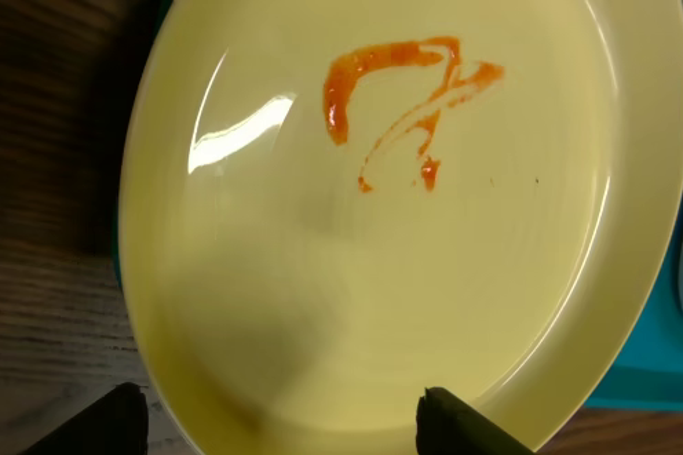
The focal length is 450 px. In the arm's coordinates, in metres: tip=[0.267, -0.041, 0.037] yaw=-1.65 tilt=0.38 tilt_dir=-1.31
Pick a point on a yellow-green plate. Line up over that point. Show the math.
Yellow-green plate: at (328, 297)
Spot straight below the gripper: (238, 338)
Offset right in the image ≈ 0.029 m
Offset up in the image ≈ 0.006 m
Image right, in the arm's axes = (cos(yaw), sin(yaw)) = (cos(-1.65), sin(-1.65)) = (-0.079, -0.997)
Image up, in the arm's axes = (-sin(yaw), cos(yaw)) = (0.997, -0.079)
Move = offset right × image right + offset up × image up = 0.029 × (-0.079, -0.997) + 0.006 × (0.997, -0.079) = (0.004, -0.029) m
New position = tip + move = (0.267, -0.041) + (0.004, -0.029) = (0.271, -0.070) m
Length of the move = √(0.004² + (-0.029)²) = 0.029 m
Lined up to begin with (within 0.02 m)? 0.029 ≥ 0.02, so no
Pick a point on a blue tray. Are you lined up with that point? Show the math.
Blue tray: at (664, 372)
Spot straight below the gripper: (238, 338)
Offset right in the image ≈ 0.247 m
Offset up in the image ≈ -0.080 m
Image right, in the arm's axes = (cos(yaw), sin(yaw)) = (cos(-1.65), sin(-1.65)) = (-0.079, -0.997)
Image up, in the arm's axes = (-sin(yaw), cos(yaw)) = (0.997, -0.079)
Move = offset right × image right + offset up × image up = 0.247 × (-0.079, -0.997) + (-0.080) × (0.997, -0.079) = (-0.099, -0.240) m
New position = tip + move = (0.267, -0.041) + (-0.099, -0.240) = (0.168, -0.281) m
Length of the move = √((-0.099)² + (-0.240)²) = 0.260 m
Lined up (within 0.02 m)? 0.260 ≥ 0.02, so no
